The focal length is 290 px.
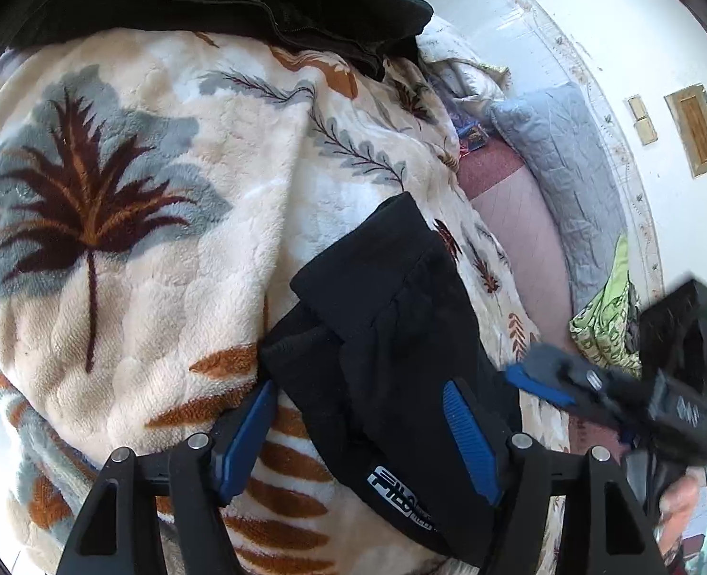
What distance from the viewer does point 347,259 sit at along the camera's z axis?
0.129 m

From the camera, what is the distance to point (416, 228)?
0.160 meters

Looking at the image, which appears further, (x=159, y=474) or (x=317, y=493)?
(x=317, y=493)

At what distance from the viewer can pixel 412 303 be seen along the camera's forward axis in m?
0.140

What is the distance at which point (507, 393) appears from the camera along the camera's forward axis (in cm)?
28.1

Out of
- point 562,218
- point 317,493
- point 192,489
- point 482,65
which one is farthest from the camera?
point 562,218

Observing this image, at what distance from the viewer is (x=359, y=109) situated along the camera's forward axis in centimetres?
29.1

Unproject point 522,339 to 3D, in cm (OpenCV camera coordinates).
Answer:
(33.1, 9.8, 50.0)

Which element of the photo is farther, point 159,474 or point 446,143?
point 446,143

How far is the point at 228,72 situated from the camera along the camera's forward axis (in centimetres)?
15.3

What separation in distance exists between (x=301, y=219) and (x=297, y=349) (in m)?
0.076

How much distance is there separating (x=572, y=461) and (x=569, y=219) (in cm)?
74.2

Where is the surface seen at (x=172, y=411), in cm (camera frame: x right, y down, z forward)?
(-5.9, 3.9, 7.5)

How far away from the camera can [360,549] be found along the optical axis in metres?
0.106

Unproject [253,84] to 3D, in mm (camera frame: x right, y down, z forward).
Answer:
(-75, -152, 171)

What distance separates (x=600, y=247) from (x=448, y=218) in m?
0.552

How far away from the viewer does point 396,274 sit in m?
0.138

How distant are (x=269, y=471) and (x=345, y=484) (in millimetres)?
41

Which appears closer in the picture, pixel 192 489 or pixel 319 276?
pixel 192 489

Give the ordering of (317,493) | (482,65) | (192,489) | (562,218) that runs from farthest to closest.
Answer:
(562,218)
(482,65)
(317,493)
(192,489)

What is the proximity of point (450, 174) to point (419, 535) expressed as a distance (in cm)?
56.5

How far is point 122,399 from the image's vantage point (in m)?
0.069

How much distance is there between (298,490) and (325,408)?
0.038 meters
